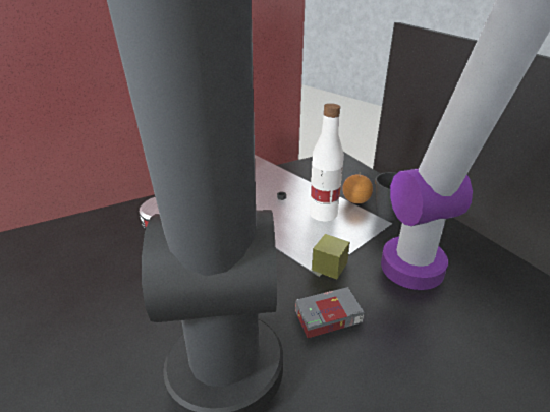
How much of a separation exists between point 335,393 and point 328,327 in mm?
94

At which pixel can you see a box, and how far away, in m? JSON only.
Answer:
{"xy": [328, 311], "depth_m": 0.573}

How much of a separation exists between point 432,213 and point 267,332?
0.287 meters

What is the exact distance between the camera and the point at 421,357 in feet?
1.730

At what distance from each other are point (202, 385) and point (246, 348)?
7.0cm

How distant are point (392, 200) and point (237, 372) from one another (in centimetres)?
34.2

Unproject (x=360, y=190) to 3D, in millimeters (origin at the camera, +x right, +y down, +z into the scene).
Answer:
(182, -31, 824)

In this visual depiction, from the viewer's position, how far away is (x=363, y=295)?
24.79 inches

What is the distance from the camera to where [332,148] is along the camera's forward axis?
0.727 m

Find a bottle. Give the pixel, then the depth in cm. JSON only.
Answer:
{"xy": [327, 167], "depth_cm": 74.0}

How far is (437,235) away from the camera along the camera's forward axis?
60.6cm

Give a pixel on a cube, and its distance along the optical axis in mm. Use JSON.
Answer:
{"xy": [330, 255], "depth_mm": 643}

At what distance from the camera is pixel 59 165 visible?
0.999 m

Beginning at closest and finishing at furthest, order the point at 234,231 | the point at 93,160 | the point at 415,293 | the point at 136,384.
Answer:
the point at 234,231 → the point at 136,384 → the point at 415,293 → the point at 93,160

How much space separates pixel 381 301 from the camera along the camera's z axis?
2.025 ft

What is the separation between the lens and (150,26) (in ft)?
0.743

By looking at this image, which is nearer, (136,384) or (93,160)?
(136,384)

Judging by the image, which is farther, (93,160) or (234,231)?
(93,160)

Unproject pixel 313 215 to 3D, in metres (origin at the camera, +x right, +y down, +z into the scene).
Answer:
(0.082, 0.020, 0.812)

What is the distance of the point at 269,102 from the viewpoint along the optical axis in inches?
46.77
